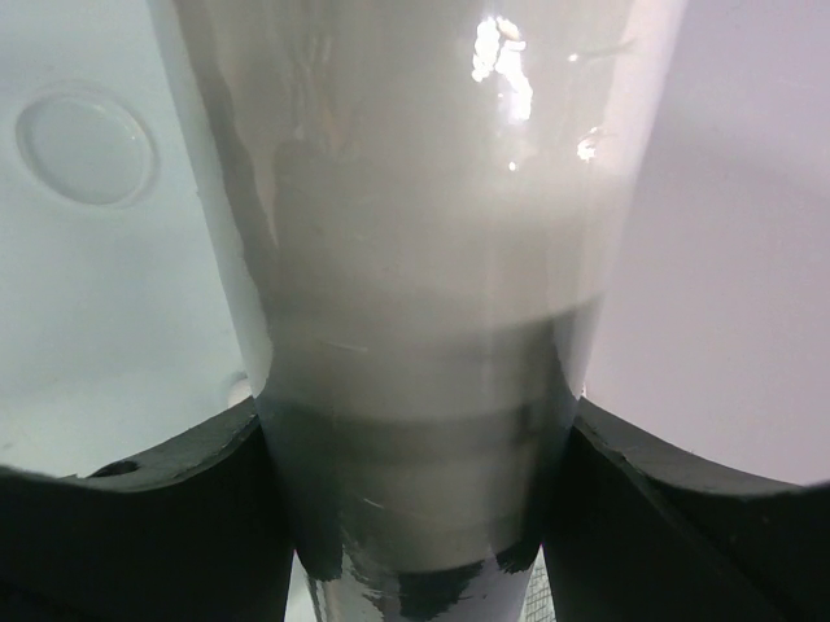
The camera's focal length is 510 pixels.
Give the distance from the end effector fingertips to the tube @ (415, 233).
about 9.2 cm
